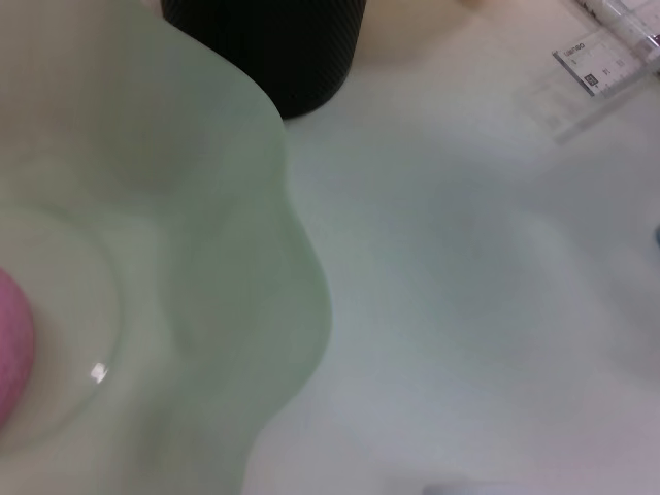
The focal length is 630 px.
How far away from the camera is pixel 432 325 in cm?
23.9

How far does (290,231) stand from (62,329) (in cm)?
9.5

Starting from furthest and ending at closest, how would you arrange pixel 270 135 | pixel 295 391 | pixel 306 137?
pixel 306 137 → pixel 270 135 → pixel 295 391

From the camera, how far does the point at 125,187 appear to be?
236 mm

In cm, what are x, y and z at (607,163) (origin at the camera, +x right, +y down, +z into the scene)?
(12.3, -3.7, 27.3)

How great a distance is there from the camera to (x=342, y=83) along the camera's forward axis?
0.27m

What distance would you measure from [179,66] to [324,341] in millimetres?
102

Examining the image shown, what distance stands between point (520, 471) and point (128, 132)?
0.602 feet

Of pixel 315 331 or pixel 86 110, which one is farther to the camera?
pixel 86 110

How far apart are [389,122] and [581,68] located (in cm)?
8.3

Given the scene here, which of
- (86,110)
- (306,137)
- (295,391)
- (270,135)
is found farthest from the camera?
(306,137)

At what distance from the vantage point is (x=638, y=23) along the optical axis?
290 millimetres

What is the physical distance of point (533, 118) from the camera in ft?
0.91

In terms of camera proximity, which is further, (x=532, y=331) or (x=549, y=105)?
(x=549, y=105)

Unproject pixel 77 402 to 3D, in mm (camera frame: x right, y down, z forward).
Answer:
(-83, 52, 215)

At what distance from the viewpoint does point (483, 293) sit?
246mm

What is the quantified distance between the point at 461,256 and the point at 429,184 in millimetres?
34

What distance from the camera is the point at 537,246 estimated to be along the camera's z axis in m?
0.26

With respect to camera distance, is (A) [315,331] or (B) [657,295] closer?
(A) [315,331]

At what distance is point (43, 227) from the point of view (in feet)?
0.77

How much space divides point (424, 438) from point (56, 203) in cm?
16.1

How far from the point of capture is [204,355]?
0.22 meters

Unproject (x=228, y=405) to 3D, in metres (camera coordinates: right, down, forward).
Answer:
(-0.028, 0.047, 0.188)
